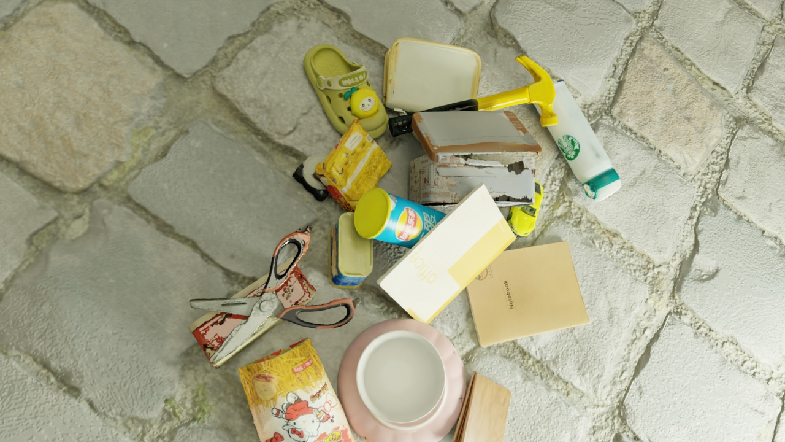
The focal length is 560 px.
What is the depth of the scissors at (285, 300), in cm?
74.5
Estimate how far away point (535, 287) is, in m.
0.938
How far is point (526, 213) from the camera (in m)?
0.956
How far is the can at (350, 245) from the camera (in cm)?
84.5
